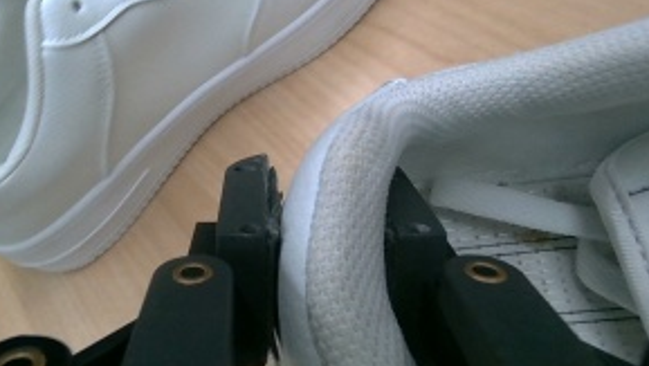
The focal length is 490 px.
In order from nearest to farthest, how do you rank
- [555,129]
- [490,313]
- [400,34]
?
[490,313], [555,129], [400,34]

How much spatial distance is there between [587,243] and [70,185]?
0.191 metres

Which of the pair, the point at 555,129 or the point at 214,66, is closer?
the point at 555,129

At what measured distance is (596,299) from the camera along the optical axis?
16.8 cm

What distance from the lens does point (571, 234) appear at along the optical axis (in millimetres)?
160

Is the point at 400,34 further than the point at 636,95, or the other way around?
the point at 400,34

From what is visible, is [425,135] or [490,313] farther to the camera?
[425,135]

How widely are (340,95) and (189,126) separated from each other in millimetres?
73

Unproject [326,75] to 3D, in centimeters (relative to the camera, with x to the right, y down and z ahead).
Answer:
(0.0, -5.3, 23.8)

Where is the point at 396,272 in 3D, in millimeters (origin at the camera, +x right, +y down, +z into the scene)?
(11, 14, 81)

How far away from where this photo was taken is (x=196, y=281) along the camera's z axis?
0.226ft

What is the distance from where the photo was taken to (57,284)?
0.236 m

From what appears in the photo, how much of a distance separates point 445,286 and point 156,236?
18.6cm

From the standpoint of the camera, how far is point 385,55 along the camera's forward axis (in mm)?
233

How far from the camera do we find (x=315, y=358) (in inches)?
2.82

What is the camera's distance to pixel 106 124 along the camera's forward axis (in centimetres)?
18.5

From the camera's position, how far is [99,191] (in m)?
0.205

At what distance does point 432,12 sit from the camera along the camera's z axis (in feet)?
0.770

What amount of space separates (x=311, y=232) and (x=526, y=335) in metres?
0.033

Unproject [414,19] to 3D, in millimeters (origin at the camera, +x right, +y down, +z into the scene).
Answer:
(42, -78, 236)

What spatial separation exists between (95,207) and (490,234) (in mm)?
164

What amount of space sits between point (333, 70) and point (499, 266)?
0.176 m

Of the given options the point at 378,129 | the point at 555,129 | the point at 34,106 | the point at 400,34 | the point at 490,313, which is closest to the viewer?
the point at 490,313
